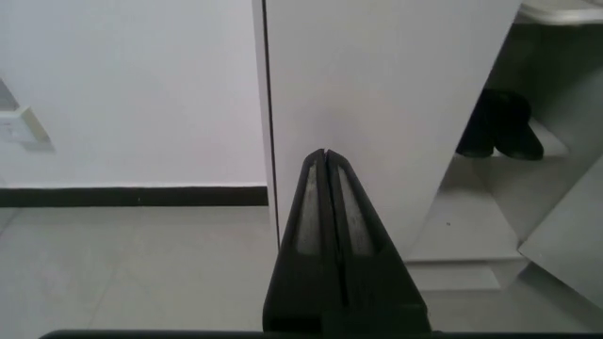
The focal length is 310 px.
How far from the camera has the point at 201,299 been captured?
689mm

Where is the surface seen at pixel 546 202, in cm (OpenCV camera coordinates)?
(45.3, 5.6, 56.1)

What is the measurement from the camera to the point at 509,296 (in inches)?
27.72

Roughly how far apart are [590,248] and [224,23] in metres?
0.735

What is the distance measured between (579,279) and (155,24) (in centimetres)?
88.3

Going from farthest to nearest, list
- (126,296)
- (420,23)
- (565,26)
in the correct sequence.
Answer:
(126,296) → (565,26) → (420,23)

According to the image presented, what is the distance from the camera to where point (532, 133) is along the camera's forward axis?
52.6cm

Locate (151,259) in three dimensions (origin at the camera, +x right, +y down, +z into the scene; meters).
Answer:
(-0.370, 0.215, 0.758)

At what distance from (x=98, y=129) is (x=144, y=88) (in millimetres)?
174

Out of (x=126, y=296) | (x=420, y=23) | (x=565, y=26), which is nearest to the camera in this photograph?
(x=420, y=23)

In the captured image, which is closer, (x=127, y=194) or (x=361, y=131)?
(x=361, y=131)

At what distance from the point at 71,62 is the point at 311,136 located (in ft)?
1.781

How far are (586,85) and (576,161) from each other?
122mm

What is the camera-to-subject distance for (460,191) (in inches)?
28.74

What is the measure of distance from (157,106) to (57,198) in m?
0.450

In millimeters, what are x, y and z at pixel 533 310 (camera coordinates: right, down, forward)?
(521, 308, 681)

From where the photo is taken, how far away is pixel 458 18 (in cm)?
30.1

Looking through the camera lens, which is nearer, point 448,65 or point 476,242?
point 448,65

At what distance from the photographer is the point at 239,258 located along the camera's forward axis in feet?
2.507

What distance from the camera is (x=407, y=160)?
1.391 feet

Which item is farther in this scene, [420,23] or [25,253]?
[25,253]

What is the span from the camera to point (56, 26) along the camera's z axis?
55.9 cm

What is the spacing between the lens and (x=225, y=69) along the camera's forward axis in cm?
61.6
